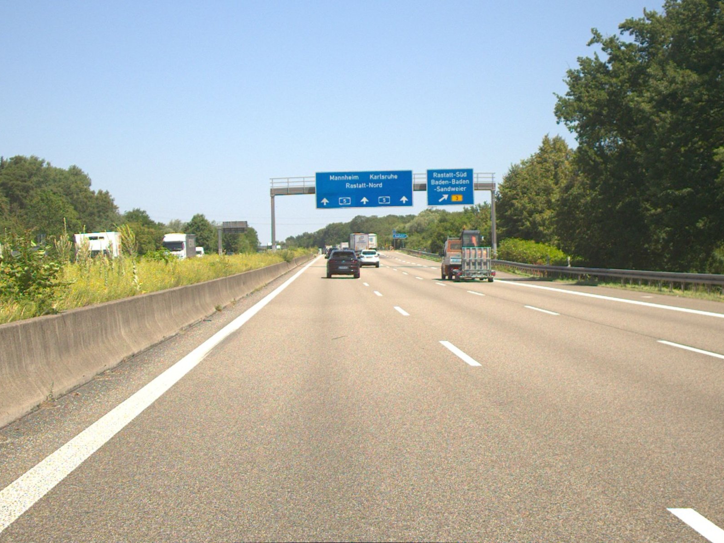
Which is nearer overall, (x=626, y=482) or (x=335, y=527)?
(x=335, y=527)

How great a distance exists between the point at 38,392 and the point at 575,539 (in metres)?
7.61

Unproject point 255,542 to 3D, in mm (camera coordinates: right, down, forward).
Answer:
(-563, 1427, 8215)

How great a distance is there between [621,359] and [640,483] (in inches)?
475

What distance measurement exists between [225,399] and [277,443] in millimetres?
3764

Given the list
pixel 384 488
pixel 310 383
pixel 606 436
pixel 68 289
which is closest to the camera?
pixel 384 488

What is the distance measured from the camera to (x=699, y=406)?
1560 centimetres

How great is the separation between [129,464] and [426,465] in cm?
217

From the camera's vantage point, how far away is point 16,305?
17.1 metres

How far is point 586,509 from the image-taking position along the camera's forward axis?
932cm

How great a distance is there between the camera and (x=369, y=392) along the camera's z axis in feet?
56.1

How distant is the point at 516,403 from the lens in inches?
628

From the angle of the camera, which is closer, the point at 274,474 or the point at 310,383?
the point at 274,474

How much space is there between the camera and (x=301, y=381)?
18.5 meters

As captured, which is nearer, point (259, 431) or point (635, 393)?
point (259, 431)

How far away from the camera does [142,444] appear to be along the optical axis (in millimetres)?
12363

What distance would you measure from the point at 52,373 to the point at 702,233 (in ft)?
201

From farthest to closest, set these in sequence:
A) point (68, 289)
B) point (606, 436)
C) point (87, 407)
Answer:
point (68, 289), point (87, 407), point (606, 436)

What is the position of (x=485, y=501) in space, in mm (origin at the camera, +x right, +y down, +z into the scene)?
(767, 1418, 9633)

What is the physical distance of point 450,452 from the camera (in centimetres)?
1179

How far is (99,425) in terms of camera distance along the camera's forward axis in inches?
541

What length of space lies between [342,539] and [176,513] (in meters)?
1.26

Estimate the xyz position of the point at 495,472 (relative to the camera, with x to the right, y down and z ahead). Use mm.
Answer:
(940, 1411, 10976)
